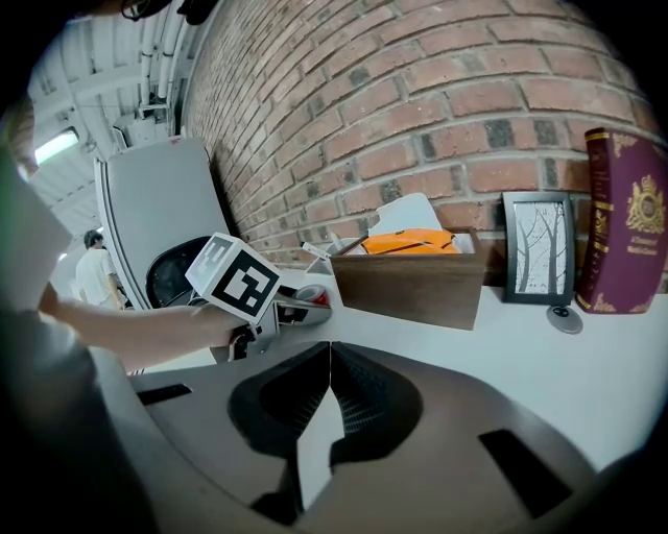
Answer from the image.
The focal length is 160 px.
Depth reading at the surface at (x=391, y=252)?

approx. 22.9 centimeters

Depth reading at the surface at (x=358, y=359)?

approx. 8.0 centimeters

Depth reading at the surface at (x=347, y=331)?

approx. 22.6 centimeters

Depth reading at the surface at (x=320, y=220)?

approx. 40.0 centimeters

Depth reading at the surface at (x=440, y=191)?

approx. 20.9 centimeters

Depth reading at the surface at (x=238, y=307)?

approx. 13.9 centimeters

